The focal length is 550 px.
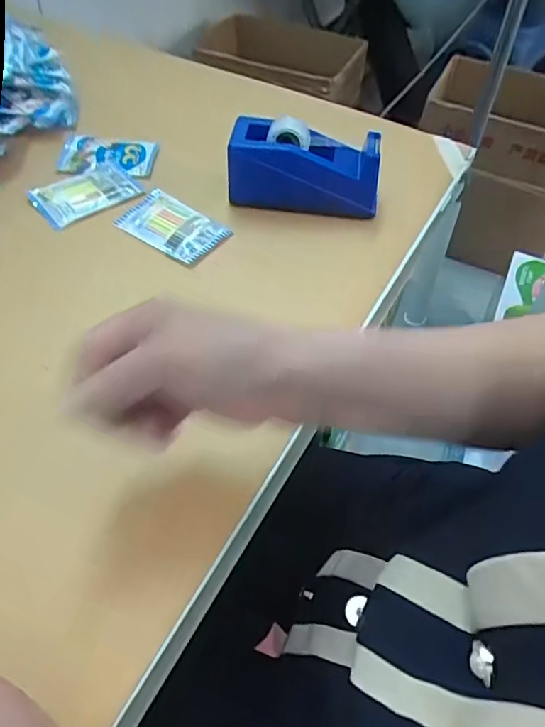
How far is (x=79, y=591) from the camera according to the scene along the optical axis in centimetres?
34.2

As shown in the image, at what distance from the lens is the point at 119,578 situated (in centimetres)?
34.7

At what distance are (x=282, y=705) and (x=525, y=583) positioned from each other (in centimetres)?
25.0

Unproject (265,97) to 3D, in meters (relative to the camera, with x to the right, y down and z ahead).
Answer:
(-0.010, -0.355, 0.733)

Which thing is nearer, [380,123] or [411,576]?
[411,576]

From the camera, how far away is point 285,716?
0.379 m

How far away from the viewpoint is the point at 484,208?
4.265ft

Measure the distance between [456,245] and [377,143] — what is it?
37.55 inches

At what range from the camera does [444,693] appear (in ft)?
0.840

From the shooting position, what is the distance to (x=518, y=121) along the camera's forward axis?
3.819 feet

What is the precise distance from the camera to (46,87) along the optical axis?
646 millimetres

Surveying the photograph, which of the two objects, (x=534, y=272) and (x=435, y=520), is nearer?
(x=435, y=520)

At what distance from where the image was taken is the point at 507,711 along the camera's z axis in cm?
21.2

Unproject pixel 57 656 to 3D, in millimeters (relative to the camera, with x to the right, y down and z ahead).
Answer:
(-128, 175, 328)

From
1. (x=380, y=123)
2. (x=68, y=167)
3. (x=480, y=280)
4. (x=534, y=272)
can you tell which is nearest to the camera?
(x=68, y=167)

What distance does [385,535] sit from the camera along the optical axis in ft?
1.523

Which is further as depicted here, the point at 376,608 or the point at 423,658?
the point at 376,608

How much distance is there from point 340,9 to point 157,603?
5.300 ft

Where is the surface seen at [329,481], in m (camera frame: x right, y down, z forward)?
(0.049, 0.101, 0.471)

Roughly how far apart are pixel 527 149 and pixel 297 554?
109.1 cm

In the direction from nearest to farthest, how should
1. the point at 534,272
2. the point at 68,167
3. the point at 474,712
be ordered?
1. the point at 474,712
2. the point at 68,167
3. the point at 534,272

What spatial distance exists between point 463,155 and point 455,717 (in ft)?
1.901

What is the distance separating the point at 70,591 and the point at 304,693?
0.170 meters
